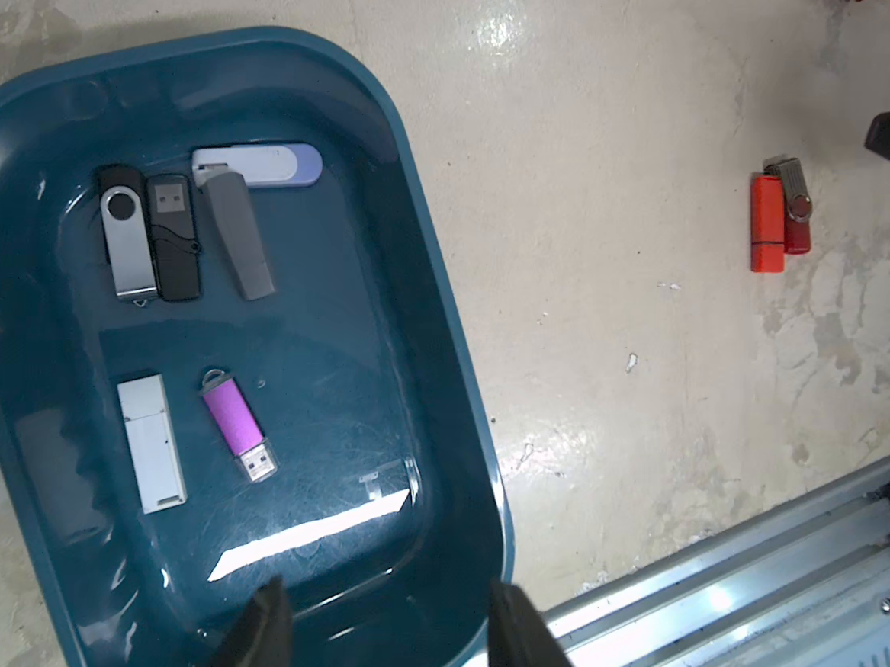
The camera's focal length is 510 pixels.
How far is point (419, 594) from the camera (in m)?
0.241
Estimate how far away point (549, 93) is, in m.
0.286
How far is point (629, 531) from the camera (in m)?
0.294
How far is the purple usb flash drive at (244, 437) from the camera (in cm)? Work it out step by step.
Actual size ≈ 5.4 cm
Endpoints: (209, 371), (265, 477)
Apparent size = √((265 − 209)² + (477 − 371)²) = 120 px
Distance from the camera = focal length × actual size / apparent size = 510 × 5.4 / 120 = 22.9 cm
